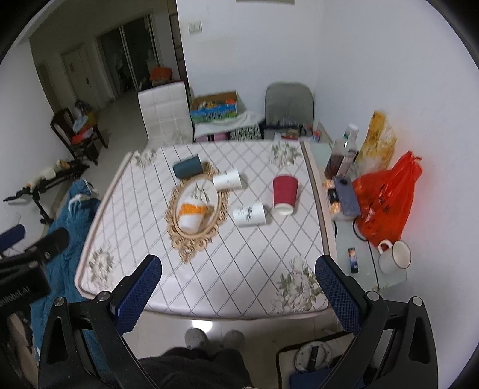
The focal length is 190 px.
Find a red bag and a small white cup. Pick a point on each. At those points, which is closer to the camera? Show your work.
Red bag: pixel (385, 193), depth ≈ 43.3 cm
Small white cup: pixel (251, 215), depth ≈ 53.6 cm
Depths: 43.3 < 53.6
Closer to the camera: red bag
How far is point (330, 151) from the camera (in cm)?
78.8
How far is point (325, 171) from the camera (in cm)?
69.1
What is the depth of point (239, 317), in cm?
43.3
